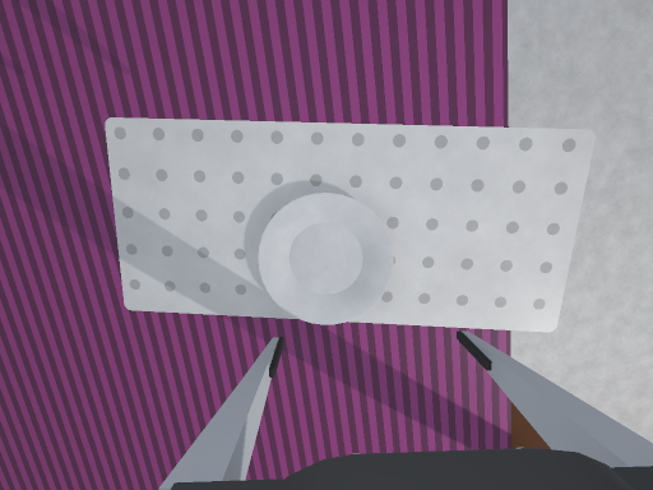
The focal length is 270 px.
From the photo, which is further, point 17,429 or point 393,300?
point 17,429

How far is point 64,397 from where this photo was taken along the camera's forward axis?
16.54 inches

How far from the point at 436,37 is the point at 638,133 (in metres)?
1.20

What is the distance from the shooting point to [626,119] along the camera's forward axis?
37.77 inches

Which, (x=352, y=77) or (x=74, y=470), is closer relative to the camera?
(x=352, y=77)

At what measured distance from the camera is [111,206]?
1.187 feet

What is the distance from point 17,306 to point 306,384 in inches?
17.23

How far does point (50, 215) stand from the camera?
1.207 ft

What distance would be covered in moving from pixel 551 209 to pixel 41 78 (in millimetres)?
655

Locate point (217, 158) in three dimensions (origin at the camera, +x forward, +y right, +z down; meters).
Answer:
(0.344, -0.139, -0.109)

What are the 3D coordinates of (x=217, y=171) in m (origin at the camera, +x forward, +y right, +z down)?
(0.347, -0.140, -0.094)

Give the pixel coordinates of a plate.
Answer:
[325,258]

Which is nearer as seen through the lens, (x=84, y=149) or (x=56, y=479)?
(x=84, y=149)

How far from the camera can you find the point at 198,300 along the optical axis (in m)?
0.38

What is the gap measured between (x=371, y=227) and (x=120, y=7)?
0.40 m

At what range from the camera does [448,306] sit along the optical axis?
366 millimetres

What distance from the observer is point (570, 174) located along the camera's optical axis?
0.33 m

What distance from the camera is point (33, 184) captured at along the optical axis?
1.185 feet
